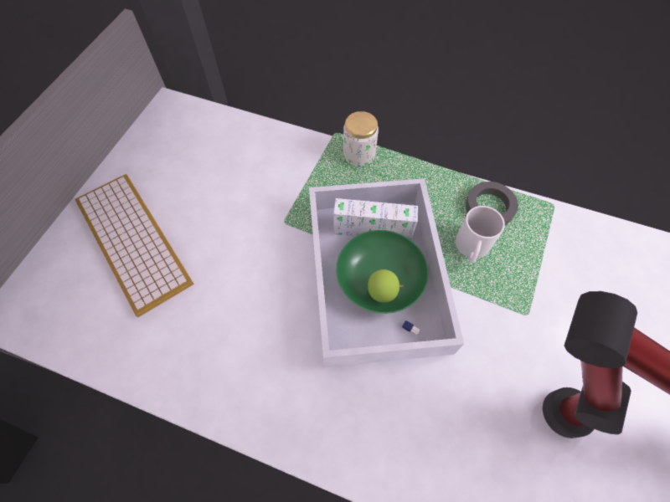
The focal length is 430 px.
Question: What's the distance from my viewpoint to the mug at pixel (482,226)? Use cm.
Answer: about 96.7 centimeters

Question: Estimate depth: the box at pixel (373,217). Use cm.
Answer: about 90.1 centimeters

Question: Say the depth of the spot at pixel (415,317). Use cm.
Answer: about 88.8 centimeters

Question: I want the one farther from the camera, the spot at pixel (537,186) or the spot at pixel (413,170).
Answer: the spot at pixel (537,186)

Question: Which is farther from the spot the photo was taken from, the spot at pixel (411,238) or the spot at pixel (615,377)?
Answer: the spot at pixel (411,238)

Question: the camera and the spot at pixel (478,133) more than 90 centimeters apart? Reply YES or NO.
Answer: YES

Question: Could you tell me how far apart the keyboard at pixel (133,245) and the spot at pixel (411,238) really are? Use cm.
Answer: about 61.9 centimeters

